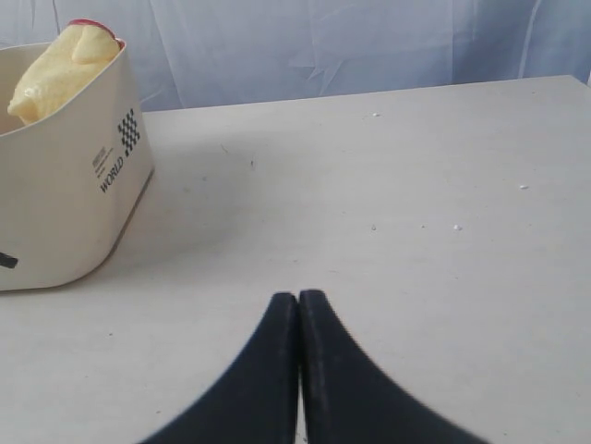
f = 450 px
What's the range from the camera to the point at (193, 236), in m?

The distance between the lens and the point at (193, 236) is 0.409 m.

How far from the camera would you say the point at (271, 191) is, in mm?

The z-distance from the camera to the point at (271, 191) is 458 mm.

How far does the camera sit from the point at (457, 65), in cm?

Seen from the camera, the point at (457, 65) lies at a depth of 70.6 cm.

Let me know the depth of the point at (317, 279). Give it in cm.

Looking through the camera, the point at (317, 279) is about 35.3 cm away.

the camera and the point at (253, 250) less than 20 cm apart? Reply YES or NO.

NO

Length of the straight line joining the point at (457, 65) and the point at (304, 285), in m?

The estimated distance from the point at (304, 285) to the point at (457, 65) is 0.512 m.

